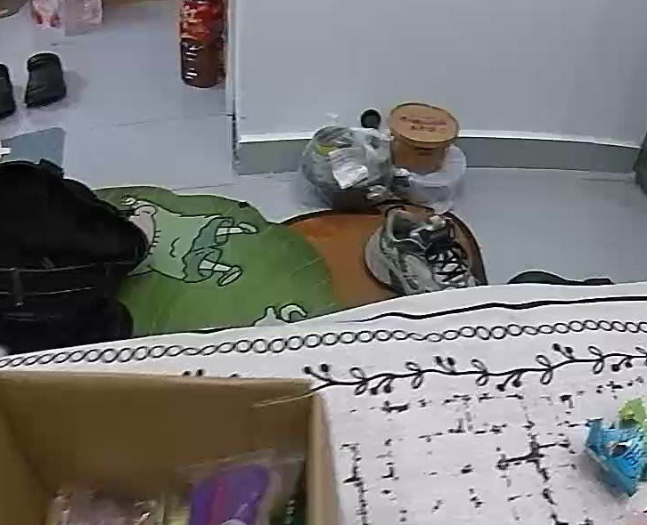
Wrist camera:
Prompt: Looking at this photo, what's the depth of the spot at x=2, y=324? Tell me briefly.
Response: I'd say 84.9 cm.

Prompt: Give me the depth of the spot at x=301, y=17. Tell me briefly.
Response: The spot at x=301, y=17 sits about 120.2 cm away.

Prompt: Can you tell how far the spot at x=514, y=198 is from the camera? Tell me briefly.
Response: 133.4 cm.

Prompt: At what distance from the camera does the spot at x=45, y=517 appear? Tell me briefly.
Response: About 30.3 cm from the camera.

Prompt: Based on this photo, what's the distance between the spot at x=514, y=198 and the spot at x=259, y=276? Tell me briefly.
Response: Somewhere around 57.0 cm.

